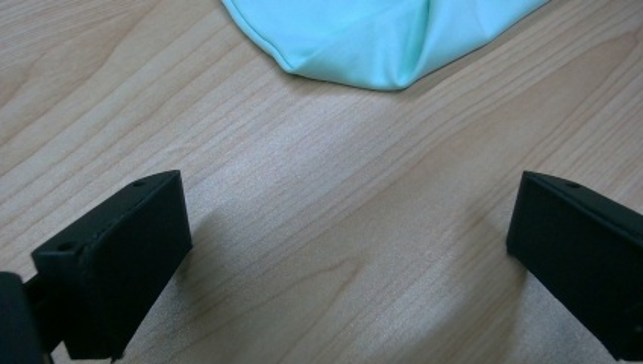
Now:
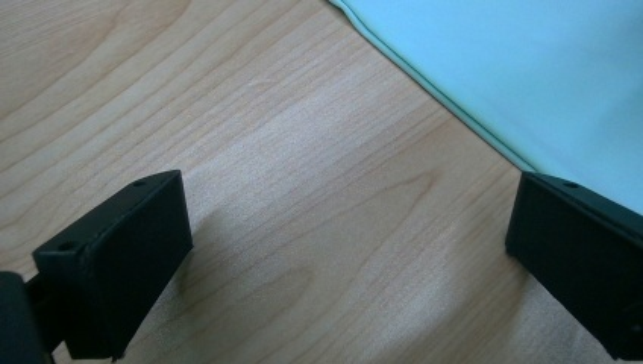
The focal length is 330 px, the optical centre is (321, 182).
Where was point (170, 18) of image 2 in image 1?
[89, 71]
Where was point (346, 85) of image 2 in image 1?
[272, 150]
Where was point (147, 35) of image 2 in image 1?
[62, 91]
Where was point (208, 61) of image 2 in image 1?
[124, 122]
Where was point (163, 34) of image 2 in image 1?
[78, 89]
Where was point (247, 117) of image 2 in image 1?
hidden
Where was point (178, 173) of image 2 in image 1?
on the gripper
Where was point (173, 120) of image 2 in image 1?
[78, 194]
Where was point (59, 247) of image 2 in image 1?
on the gripper
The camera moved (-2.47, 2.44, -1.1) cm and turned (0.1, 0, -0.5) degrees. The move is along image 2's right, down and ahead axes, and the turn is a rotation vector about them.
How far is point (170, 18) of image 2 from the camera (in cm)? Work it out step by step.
Same point in image 1: (89, 71)
Lens distortion: small
With the camera's turn undone = (89, 71) rotated by (-0.1, 0, 0.5) degrees = (90, 70)
Parallax in x = 90 - 170 = -80 px
Pixels from centre = 90 - 321 = -231 px
Depth = (focal length × move right - pixels from centre × move ahead) / parallax = (330 × (-2.47) - (-231) × (-1.1)) / (-80) = (-815.1 - 254.1) / (-80) = -1069.2 / (-80) = 13.4 cm
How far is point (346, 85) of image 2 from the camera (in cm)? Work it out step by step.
Same point in image 1: (272, 150)
Lens distortion: small
With the camera's turn undone = (272, 150) rotated by (-0.1, 0, 0.5) degrees = (272, 150)
Parallax in x = 272 - 346 = -74 px
Pixels from centre = 272 - 321 = -49 px
Depth = (focal length × move right - pixels from centre × move ahead) / parallax = (330 × (-2.47) - (-49) × (-1.1)) / (-74) = (-815.1 - 53.9) / (-74) = -869 / (-74) = 11.7 cm
